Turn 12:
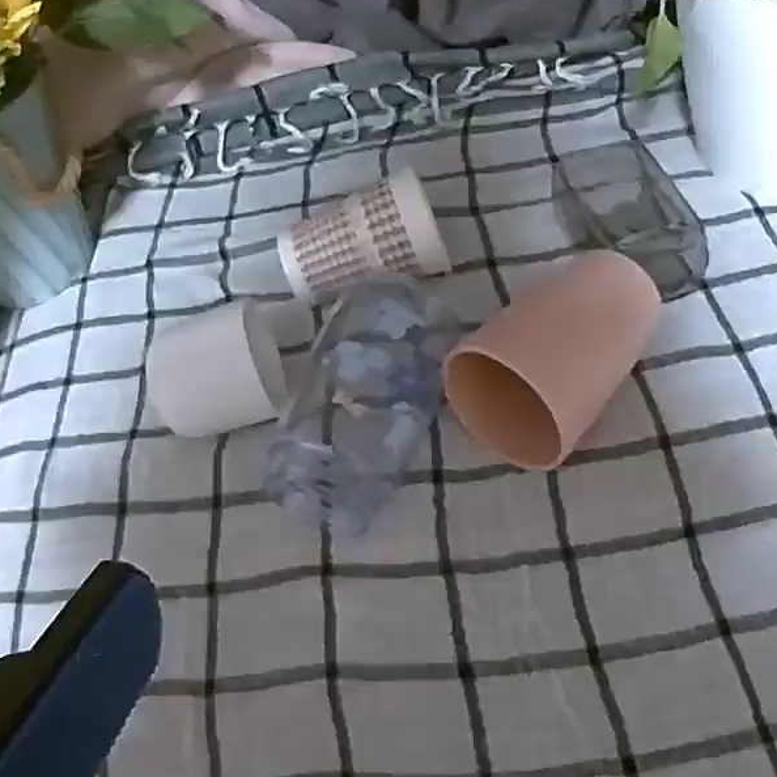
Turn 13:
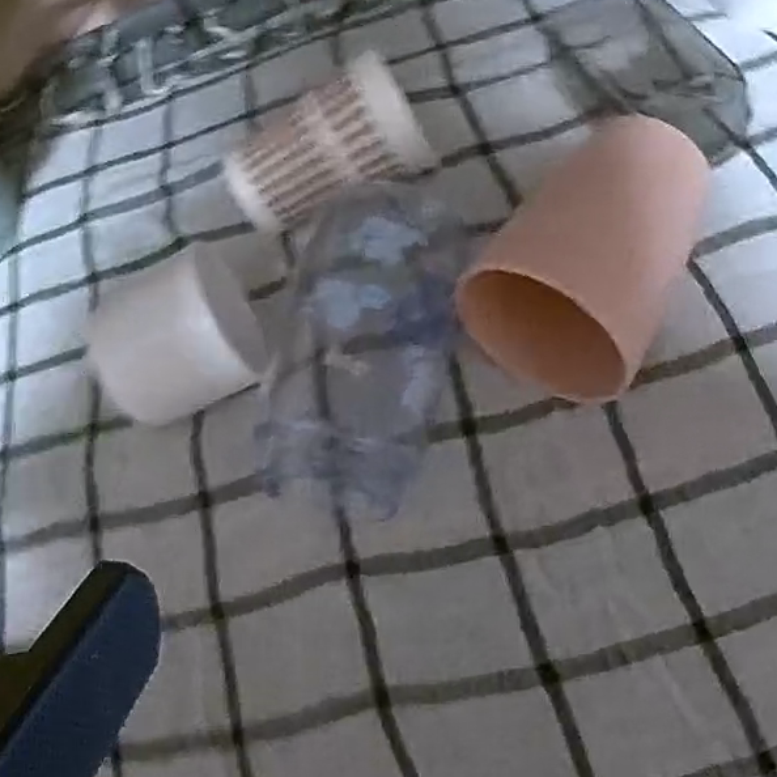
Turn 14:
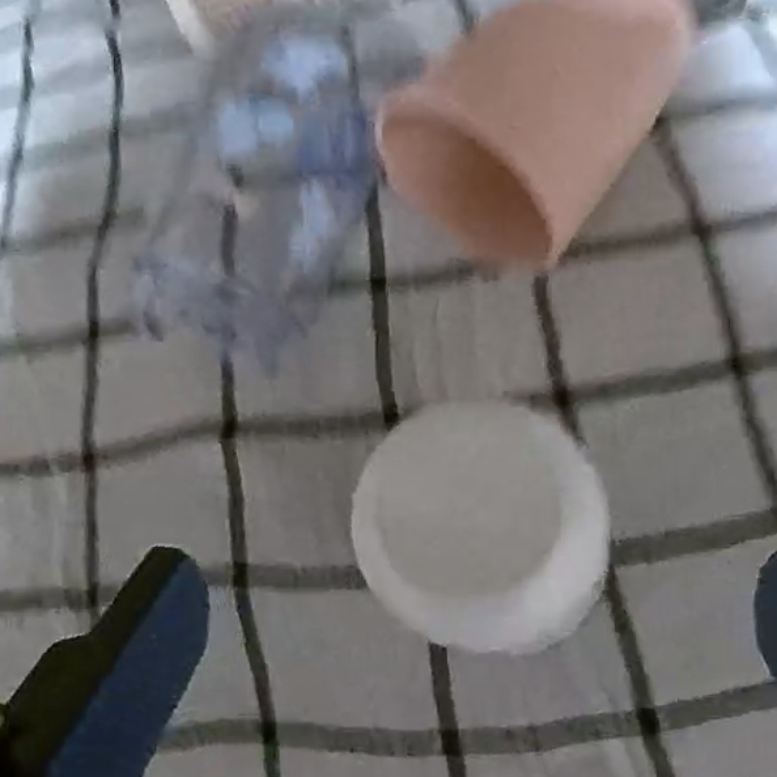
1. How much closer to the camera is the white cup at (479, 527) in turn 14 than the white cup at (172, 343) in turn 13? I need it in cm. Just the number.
13.3
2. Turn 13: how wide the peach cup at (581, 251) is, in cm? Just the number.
6.3
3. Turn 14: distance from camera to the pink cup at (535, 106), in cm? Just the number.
23.1
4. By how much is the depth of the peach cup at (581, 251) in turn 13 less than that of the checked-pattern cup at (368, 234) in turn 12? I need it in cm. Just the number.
18.5
